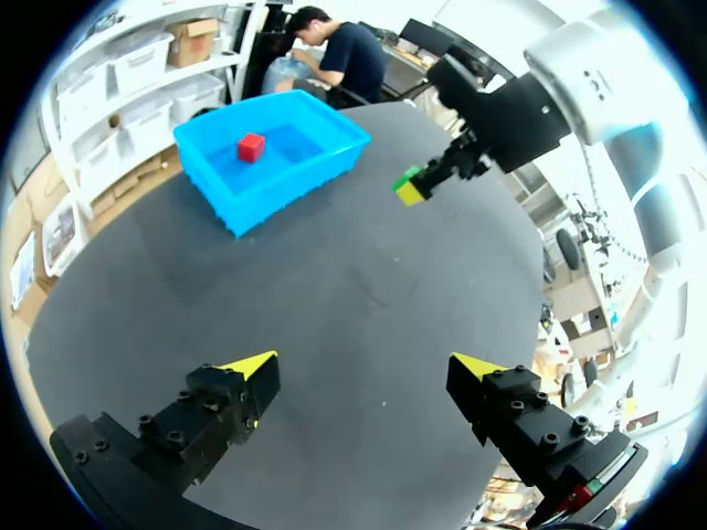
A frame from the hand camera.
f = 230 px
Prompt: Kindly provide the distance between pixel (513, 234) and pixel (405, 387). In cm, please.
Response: 51.9

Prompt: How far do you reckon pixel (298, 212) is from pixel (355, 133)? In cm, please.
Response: 14.6

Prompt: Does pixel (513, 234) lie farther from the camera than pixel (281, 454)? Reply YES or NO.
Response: YES

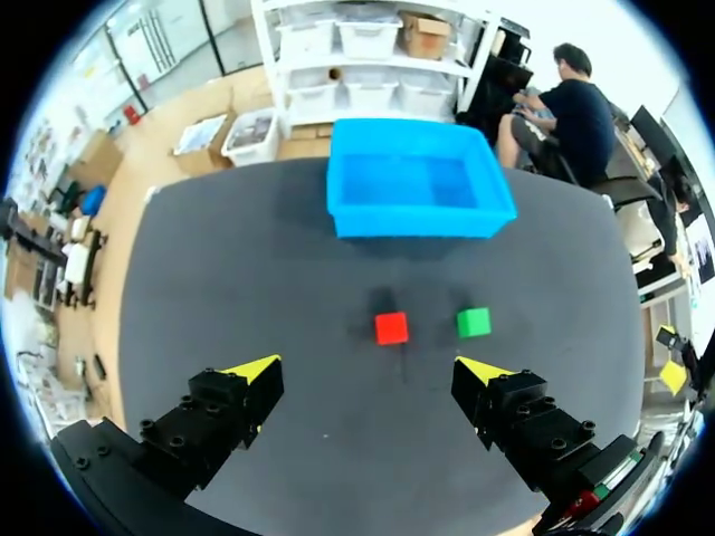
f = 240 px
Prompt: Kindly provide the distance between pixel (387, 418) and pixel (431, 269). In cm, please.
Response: 19.0

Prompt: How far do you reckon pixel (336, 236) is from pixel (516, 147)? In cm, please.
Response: 111.6

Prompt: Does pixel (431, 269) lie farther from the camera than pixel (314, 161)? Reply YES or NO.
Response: NO

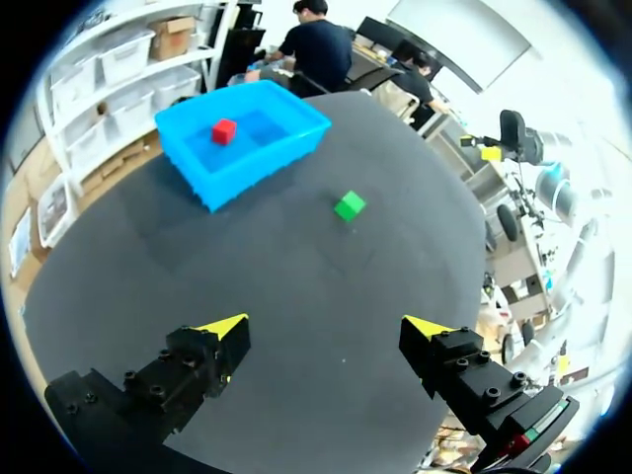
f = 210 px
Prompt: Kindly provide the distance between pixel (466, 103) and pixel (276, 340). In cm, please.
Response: 303.7

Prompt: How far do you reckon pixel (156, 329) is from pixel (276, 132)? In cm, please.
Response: 35.5

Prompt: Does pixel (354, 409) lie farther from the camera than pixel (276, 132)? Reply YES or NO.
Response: NO

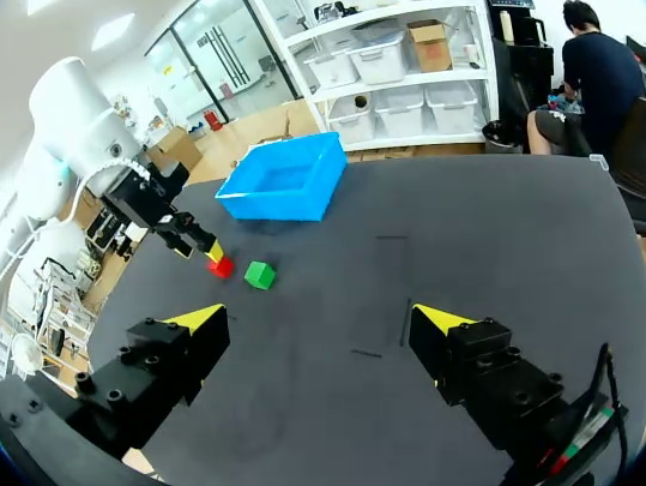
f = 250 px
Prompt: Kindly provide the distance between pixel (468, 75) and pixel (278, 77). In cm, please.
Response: 287.5

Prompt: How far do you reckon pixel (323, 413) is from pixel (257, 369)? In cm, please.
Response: 10.9

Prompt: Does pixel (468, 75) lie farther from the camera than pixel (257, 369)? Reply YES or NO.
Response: YES

